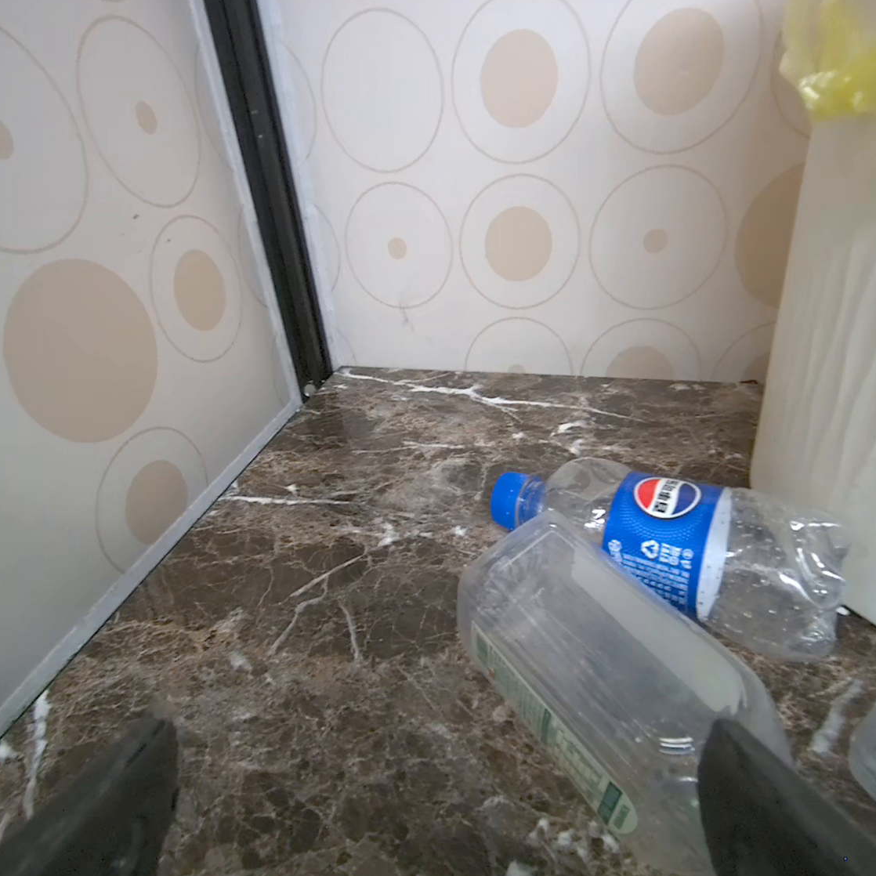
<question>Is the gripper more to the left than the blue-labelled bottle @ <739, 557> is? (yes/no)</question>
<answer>yes</answer>
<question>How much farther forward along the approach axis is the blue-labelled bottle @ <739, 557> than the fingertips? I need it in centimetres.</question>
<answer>10.5</answer>
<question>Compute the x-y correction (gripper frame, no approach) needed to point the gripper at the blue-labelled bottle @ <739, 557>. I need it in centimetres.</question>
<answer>right by 12.2, down by 4.2</answer>
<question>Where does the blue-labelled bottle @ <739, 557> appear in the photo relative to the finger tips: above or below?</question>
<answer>above</answer>
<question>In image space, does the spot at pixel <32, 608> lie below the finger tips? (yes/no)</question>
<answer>no</answer>
